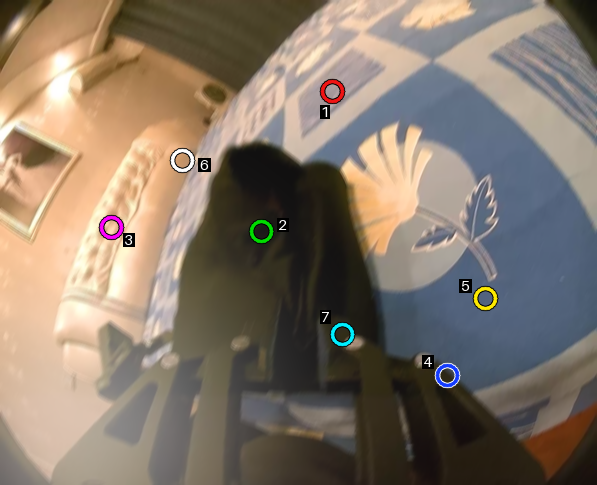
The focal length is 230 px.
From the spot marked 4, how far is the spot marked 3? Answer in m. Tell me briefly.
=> I get 1.551m.
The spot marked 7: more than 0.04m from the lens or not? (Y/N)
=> Y
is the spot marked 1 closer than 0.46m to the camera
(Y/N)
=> Y
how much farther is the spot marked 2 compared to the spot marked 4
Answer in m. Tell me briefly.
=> Approximately 0.075m.
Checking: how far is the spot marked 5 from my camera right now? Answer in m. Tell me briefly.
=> Its depth is about 0.079m.
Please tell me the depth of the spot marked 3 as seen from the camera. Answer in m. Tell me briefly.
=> It's 1.048m away.
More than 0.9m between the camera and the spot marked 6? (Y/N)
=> Y
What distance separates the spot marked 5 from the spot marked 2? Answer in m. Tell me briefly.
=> Just about 0.125m.
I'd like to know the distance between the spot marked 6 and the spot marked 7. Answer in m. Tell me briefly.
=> The distance is about 1.799m.
